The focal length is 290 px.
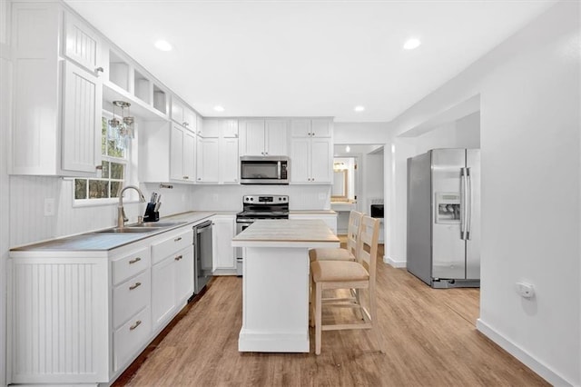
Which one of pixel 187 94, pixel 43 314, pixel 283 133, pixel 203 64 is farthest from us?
pixel 283 133

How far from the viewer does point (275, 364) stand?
6.66 feet

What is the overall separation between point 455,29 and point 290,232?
6.46 ft

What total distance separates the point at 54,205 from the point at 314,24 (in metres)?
2.31

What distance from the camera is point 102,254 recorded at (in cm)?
175

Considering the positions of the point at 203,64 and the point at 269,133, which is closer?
the point at 203,64

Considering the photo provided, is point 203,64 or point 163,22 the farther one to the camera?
point 203,64

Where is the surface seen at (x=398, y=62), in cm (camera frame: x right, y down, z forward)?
(100, -121, 264)

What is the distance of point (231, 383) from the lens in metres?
1.84

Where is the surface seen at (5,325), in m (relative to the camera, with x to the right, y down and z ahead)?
(-1.71, 0.79, 1.71)

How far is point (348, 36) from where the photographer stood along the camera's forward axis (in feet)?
7.23

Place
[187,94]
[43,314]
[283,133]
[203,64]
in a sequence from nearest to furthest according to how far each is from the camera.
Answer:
1. [43,314]
2. [203,64]
3. [187,94]
4. [283,133]

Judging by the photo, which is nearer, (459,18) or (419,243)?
(459,18)

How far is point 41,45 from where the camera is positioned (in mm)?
1798

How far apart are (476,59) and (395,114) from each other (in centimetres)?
180

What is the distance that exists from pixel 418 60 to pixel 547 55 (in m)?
0.94

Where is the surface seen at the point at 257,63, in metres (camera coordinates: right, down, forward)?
(-0.31, -1.22, 2.67)

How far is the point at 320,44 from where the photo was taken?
2330 millimetres

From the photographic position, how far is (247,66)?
2752 millimetres

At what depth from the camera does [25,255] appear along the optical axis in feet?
5.68

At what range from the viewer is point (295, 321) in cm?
218

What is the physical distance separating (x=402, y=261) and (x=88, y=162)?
4401 millimetres

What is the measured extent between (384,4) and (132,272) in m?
2.47
